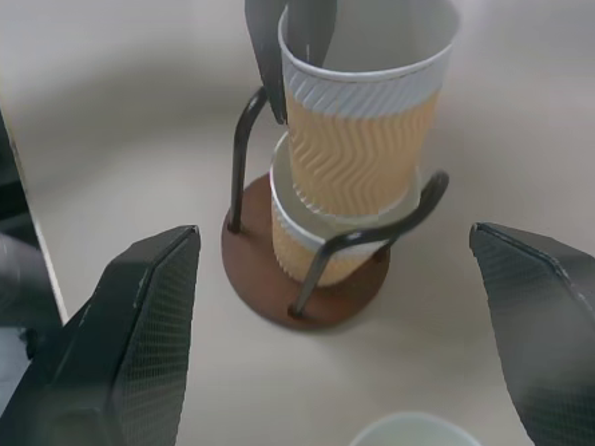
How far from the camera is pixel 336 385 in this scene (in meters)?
0.302

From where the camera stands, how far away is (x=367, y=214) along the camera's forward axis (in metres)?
0.232

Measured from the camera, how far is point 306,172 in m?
0.218

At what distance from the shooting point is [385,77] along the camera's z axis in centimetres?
16.6

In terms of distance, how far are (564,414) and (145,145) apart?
1.039 feet

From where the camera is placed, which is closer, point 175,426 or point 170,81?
point 175,426

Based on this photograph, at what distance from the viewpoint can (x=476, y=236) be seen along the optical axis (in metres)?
0.103

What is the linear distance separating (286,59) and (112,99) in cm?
22.1

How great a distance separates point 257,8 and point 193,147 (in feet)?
0.540

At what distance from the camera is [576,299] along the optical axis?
7.1 cm

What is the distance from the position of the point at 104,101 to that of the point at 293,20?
215 mm

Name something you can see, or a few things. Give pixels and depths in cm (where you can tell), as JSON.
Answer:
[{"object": "paper cup", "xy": [363, 87], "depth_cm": 16.9}, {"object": "wire cup holder", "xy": [300, 287]}]

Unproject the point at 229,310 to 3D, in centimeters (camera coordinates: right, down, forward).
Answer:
(-4.0, 5.0, 31.0)

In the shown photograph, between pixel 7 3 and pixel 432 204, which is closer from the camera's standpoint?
pixel 432 204

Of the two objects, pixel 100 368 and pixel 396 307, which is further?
pixel 396 307

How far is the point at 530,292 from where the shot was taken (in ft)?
0.268

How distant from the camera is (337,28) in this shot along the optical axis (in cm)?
20.6

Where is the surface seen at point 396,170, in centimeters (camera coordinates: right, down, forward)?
(4.0, -2.1, 21.2)
